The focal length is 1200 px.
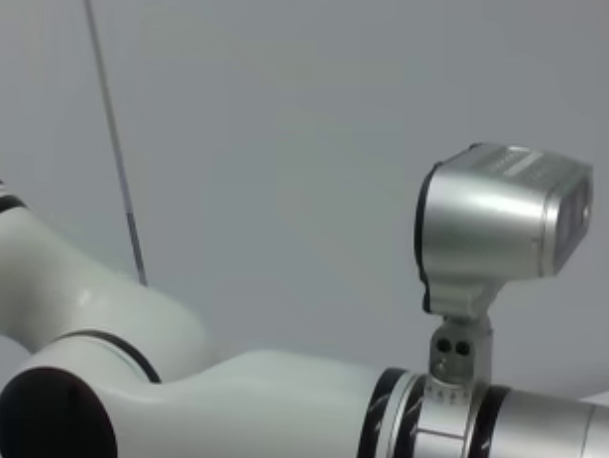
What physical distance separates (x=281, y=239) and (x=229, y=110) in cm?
10.1

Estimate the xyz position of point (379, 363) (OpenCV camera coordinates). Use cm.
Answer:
(5.5, 10.0, 89.9)

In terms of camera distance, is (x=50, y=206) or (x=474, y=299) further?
(x=50, y=206)

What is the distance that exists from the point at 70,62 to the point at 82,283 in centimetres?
38.8

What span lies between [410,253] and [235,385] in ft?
1.605

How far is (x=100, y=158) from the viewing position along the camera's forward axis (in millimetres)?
835

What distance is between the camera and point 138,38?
0.840 m

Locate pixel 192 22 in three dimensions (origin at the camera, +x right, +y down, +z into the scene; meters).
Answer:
(-0.080, -0.147, 0.850)

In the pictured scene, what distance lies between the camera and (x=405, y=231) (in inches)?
35.48

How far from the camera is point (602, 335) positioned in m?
0.946

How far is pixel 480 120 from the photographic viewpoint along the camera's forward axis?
0.916 m

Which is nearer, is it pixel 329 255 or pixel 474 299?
pixel 474 299

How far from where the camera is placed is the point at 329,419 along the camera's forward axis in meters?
0.414

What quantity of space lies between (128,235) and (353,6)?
236mm

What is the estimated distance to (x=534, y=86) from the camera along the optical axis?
3.039 feet

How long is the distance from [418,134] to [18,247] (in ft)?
1.597

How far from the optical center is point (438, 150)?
90.6 cm

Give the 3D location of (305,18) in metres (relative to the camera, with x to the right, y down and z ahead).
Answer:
(0.001, -0.154, 0.875)

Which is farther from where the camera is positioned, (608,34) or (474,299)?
(608,34)

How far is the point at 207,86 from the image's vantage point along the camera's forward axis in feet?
2.807

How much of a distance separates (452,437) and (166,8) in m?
0.518
